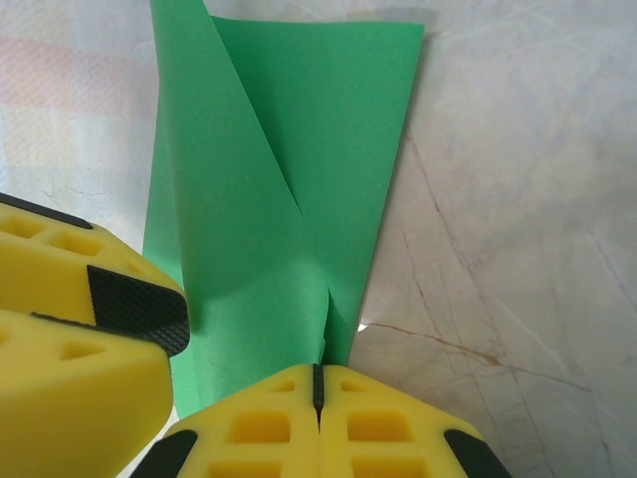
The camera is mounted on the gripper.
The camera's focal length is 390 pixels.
**Of the spot at (134, 125) and the spot at (309, 190), which is a longer way from the camera?**
The spot at (134, 125) is further.

**Which is nearer to us in this shot, the spot at (498, 294) or the spot at (268, 20)?**
The spot at (498, 294) is closest.

**Give me the depth of the spot at (547, 311).**
I'd say 6.2 cm.

**what's the real distance the spot at (309, 190) to the spot at (547, 311)**
It comes to 5.3 cm.

**how far is the spot at (134, 125) from the spot at (455, 346) in real life**
Straight line: 13.2 cm.

**The spot at (455, 346) is less than 3 cm from camera, true? True or false?**
false

